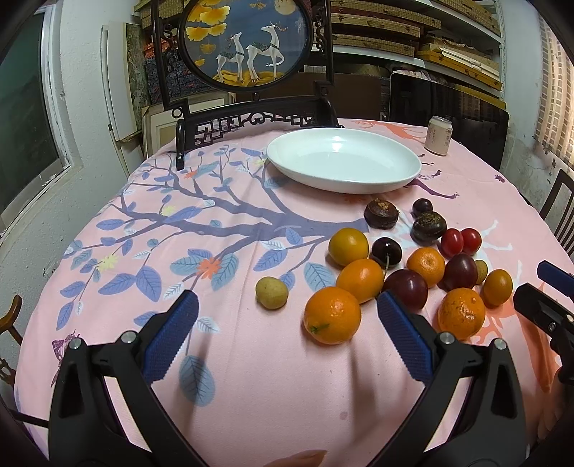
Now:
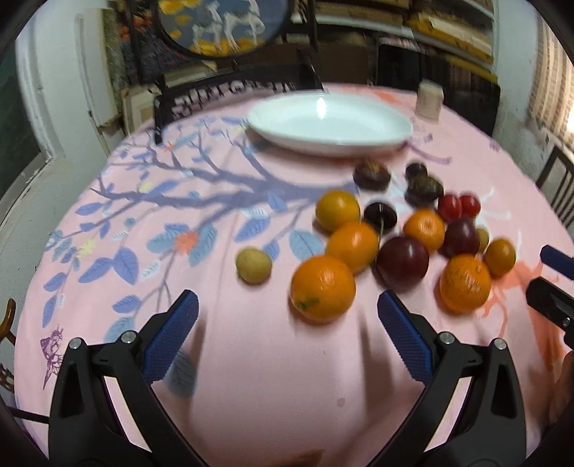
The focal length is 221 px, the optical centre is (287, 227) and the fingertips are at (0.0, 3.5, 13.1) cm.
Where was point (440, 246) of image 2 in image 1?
[439, 280]
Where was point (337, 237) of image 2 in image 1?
[347, 271]
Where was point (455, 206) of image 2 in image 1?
[457, 241]
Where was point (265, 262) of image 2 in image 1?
[283, 290]
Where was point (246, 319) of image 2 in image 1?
[263, 339]
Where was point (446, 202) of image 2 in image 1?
[449, 238]
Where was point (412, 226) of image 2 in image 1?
[414, 261]
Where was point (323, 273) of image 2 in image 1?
[333, 302]
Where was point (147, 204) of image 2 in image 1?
[170, 228]
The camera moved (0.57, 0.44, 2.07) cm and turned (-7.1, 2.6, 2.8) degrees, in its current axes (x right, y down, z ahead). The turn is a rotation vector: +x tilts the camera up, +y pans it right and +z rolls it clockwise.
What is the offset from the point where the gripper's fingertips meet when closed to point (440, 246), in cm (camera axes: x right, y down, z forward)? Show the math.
Same point in image 1: (439, 280)
Lens distortion: too large to triangulate
Estimated depth ~ 15.1 cm
Right of the camera ~ 12.7 cm
Down from the camera ~ 1.6 cm
From the fingertips = (right, down, depth) - fingertips = (12.7, 1.6, 15.1) - (0.0, 3.5, 13.1) = (12.7, -1.9, 2.0) cm
Between the fingers? no
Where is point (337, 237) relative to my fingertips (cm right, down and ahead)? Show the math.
Same point in image 1: (347, 271)
Lens distortion: small
Corrected for the turn = (347, 271) rotated by (7.1, -2.6, -2.8) degrees = (337, 240)
Parallax in y = 240 - 237 = 3 px, too small to triangulate
Estimated depth ~ 14.6 cm
Right of the camera = (x - centre x) * depth / focal length = (337 - 287) * 14.6 / 221 = 3.3 cm
Down from the camera = (y - centre y) * depth / focal length = (237 - 227) * 14.6 / 221 = 0.7 cm
From the fingertips = (right, down, depth) - fingertips = (3.3, 0.7, 14.6) - (0.0, 3.5, 13.1) = (3.3, -2.8, 1.5) cm
Between the fingers? no
